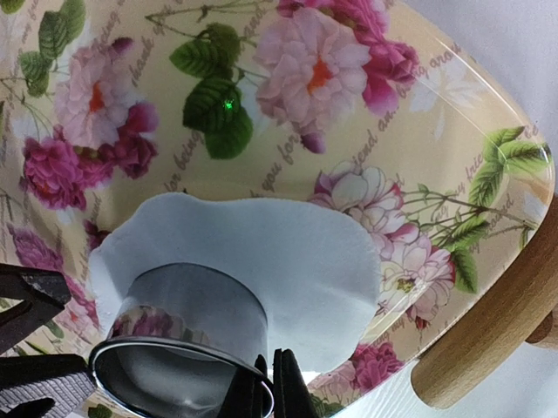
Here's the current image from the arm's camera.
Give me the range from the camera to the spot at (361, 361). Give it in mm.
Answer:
120mm
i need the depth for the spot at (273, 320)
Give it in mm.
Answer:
100mm
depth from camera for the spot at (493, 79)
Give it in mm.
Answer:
70mm
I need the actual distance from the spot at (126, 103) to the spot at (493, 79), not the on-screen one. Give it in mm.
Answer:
113mm
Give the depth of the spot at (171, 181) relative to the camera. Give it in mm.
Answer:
88mm
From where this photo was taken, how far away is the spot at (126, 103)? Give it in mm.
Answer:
78mm
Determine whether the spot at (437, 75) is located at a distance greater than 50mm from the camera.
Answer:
Yes
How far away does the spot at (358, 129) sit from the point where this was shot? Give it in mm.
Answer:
79mm
